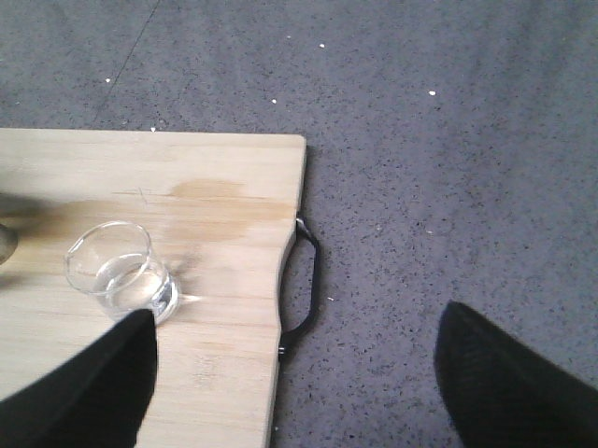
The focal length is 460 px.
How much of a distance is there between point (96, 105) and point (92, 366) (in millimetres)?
443

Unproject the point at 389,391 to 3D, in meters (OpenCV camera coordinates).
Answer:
(0.053, 0.109, 0.283)

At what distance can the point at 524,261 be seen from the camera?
331 millimetres

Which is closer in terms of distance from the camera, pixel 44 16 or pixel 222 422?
pixel 222 422

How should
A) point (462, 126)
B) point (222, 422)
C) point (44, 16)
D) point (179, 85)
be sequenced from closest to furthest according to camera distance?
point (222, 422) → point (462, 126) → point (179, 85) → point (44, 16)

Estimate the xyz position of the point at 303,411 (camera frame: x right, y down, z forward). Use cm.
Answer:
(0.0, 12.0, 28.0)

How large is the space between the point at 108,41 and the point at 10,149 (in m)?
0.195

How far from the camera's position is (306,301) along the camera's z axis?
0.322 metres

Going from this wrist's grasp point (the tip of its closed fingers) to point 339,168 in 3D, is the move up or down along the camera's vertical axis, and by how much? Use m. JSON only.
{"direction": "up", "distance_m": 0.071}

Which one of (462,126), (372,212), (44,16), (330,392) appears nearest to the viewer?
(330,392)

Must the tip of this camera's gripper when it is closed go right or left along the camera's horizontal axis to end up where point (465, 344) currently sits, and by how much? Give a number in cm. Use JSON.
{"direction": "right", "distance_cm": 3.4}

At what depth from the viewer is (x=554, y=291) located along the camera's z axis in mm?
316

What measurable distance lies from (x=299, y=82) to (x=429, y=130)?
0.142 m

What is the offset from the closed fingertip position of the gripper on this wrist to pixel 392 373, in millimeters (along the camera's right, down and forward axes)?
(56, 69, 172)

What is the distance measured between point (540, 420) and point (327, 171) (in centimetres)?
33.2

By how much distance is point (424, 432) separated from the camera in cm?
26.9

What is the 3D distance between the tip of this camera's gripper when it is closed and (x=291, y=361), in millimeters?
192

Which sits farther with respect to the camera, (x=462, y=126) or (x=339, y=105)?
(x=339, y=105)

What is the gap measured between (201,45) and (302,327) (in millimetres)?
364

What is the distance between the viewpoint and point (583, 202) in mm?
358

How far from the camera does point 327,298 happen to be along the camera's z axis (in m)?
0.324

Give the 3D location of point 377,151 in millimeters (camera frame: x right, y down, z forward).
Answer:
(66, -55, 405)

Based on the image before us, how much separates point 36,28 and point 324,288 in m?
0.502

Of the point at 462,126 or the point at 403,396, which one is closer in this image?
the point at 403,396

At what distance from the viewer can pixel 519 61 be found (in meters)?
0.465

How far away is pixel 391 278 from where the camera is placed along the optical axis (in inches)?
12.97

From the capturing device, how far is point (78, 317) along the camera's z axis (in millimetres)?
308
